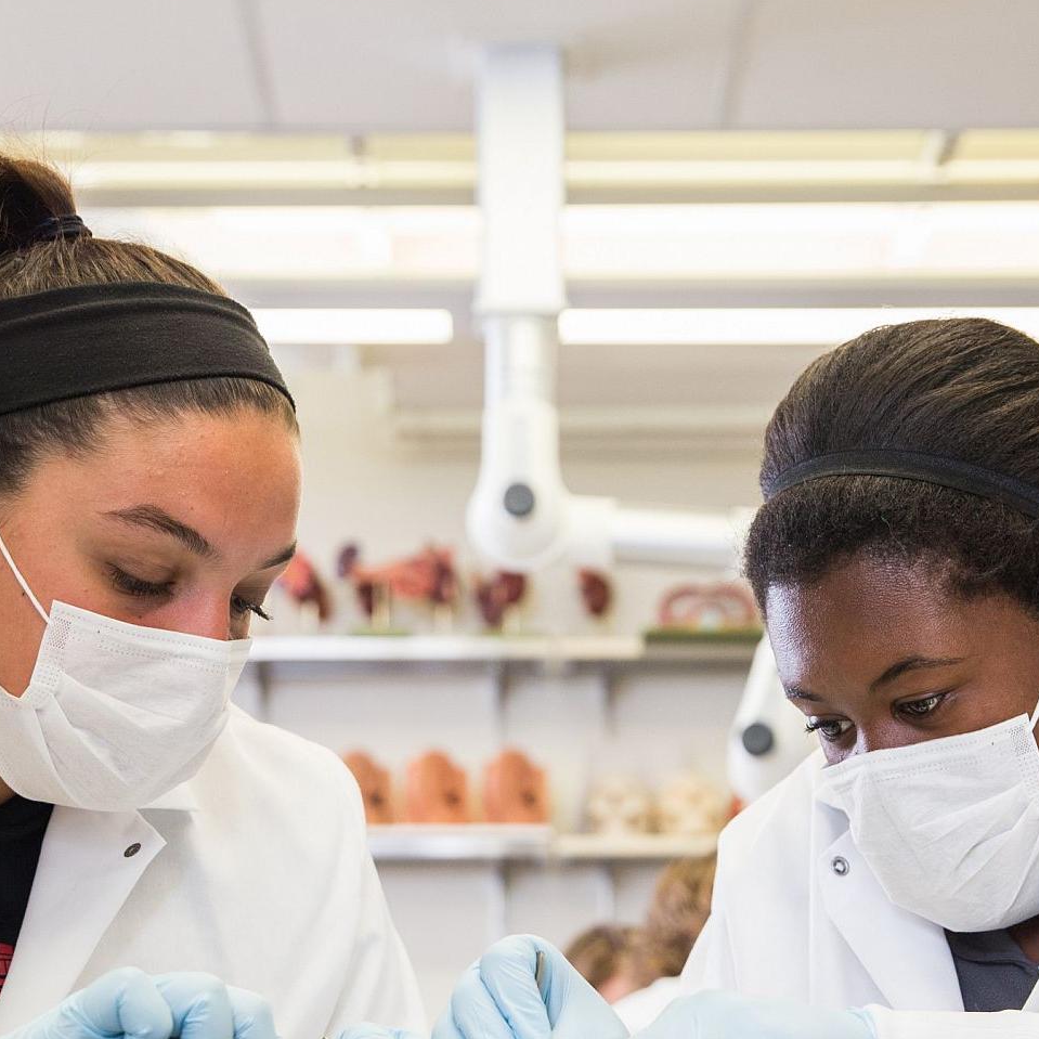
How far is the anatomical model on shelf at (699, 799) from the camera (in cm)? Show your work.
Opposite edges: (652, 802), (735, 802)
Real size: about 27.5 cm
Size in pixels = 735 - 652 = 83 px
Focal length: about 1820 px
Depth = focal length * real size / size in pixels = 1820 * 27.5 / 83 = 603.0 cm
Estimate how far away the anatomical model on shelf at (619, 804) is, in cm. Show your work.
Opposite edges: (583, 804), (655, 804)
Real size: about 23.8 cm
Size in pixels = 655 - 583 = 72 px
Depth = focal length * real size / size in pixels = 1820 * 23.8 / 72 = 601.6 cm
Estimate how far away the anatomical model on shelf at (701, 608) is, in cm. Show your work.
Opposite edges: (657, 609), (757, 611)
Real size: about 35.1 cm
Size in pixels = sqrt((757 - 657)^2 + (611 - 609)^2) = 100 px
Depth = focal length * real size / size in pixels = 1820 * 35.1 / 100 = 638.8 cm
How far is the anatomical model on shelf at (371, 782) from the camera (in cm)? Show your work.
Opposite edges: (359, 749), (388, 824)
Real size: about 26.3 cm
Size in pixels = sqrt((388 - 359)^2 + (824 - 749)^2) = 80 px
Depth = focal length * real size / size in pixels = 1820 * 26.3 / 80 = 598.3 cm
